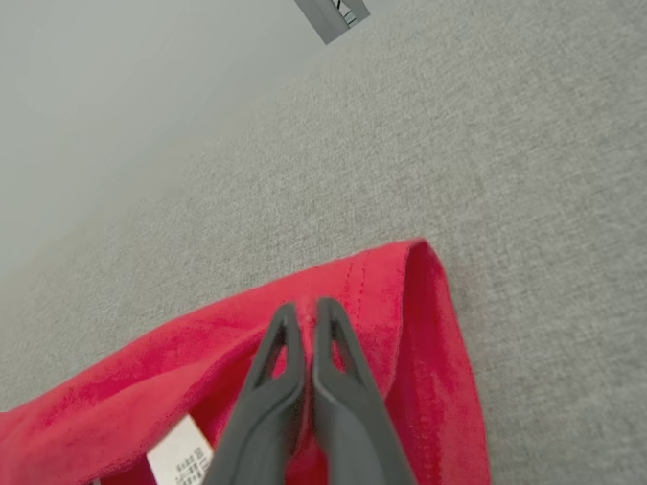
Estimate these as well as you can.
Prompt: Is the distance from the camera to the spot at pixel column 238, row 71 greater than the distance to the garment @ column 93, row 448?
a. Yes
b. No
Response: a

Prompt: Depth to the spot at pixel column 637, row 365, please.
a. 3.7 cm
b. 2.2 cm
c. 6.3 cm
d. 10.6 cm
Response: d

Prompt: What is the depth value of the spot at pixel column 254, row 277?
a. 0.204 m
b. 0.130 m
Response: a

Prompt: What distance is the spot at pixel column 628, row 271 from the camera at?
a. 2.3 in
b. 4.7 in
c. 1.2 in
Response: b

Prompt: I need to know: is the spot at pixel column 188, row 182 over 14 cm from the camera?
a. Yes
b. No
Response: a

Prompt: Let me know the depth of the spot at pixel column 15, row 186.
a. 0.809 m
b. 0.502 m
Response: a

